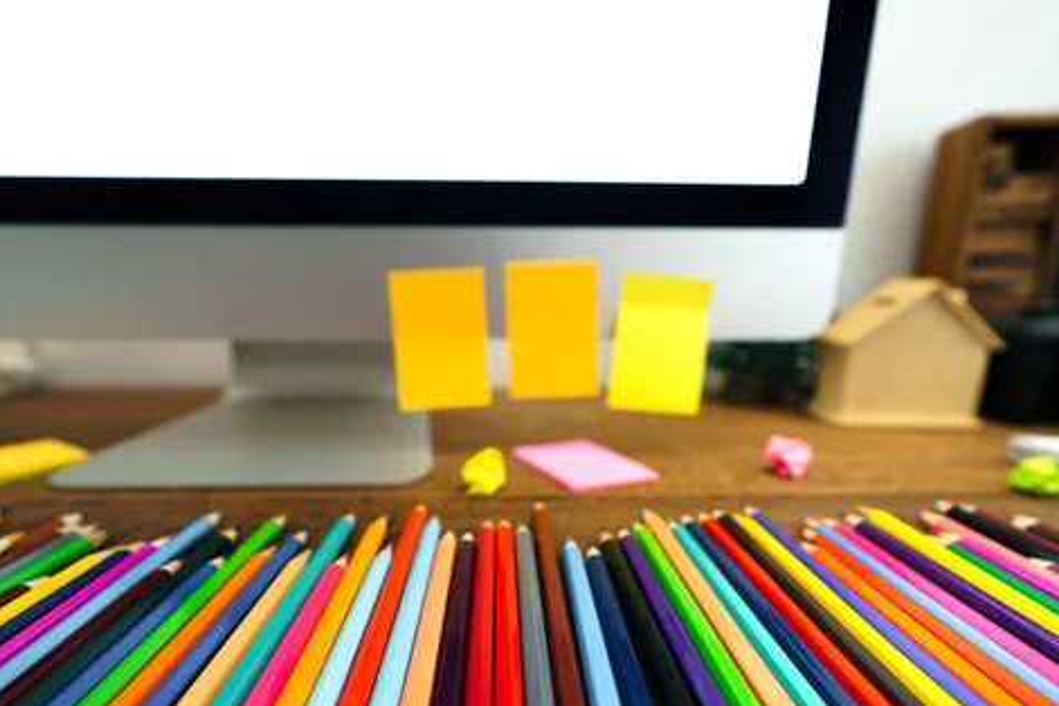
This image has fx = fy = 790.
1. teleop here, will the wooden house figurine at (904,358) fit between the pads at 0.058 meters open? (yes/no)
No.
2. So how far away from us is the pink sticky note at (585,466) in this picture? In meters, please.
0.414 meters.
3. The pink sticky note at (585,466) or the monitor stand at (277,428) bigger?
The monitor stand.
